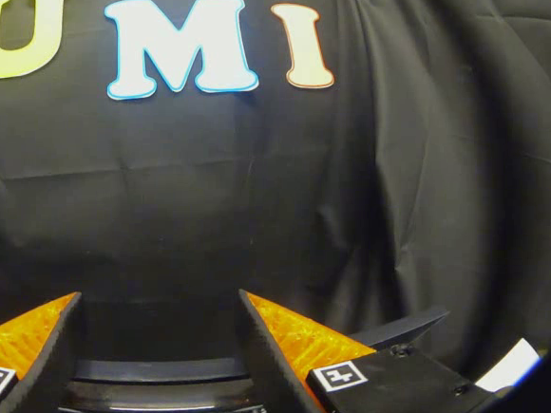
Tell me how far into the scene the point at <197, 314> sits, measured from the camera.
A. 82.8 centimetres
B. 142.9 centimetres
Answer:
A
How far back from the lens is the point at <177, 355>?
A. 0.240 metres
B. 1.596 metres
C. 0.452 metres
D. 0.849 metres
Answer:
D
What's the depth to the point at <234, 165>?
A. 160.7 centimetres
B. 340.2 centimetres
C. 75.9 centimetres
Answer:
C
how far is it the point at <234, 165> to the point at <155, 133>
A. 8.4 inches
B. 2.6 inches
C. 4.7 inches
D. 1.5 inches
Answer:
A
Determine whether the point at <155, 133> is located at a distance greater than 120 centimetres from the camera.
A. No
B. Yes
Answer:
A
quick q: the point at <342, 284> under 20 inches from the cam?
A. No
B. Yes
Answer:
A
